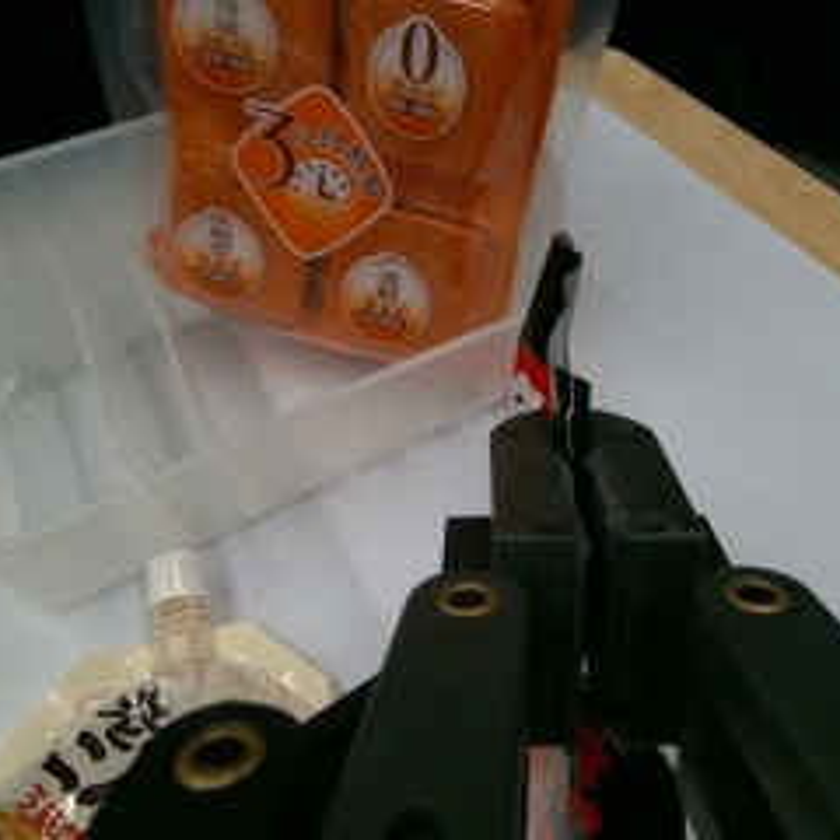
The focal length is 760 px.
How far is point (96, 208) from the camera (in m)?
0.304
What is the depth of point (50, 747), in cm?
22.2
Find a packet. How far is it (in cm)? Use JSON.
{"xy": [376, 113], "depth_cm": 26.0}
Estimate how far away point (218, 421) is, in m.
0.316
